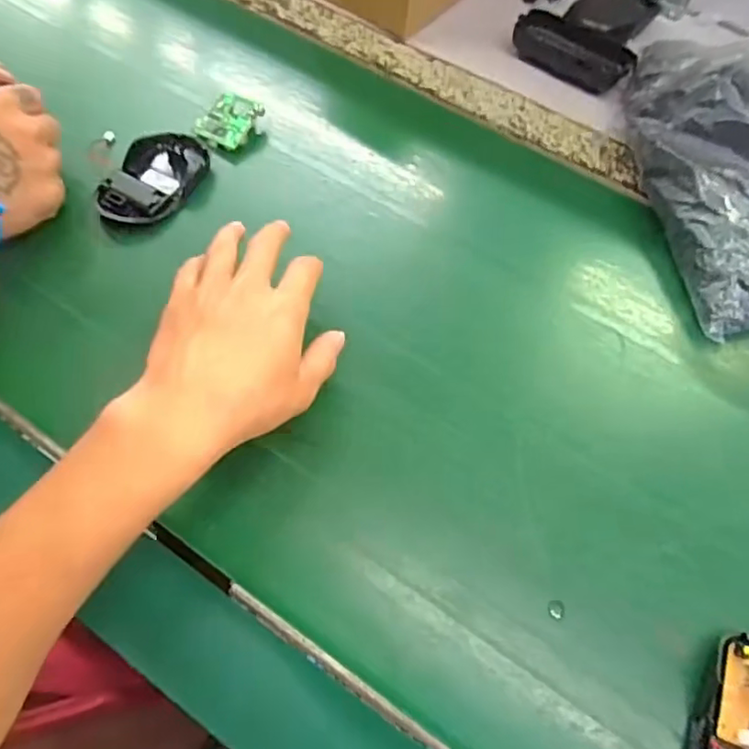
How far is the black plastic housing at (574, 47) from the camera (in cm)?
52.8
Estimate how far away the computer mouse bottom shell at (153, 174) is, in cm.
43.2
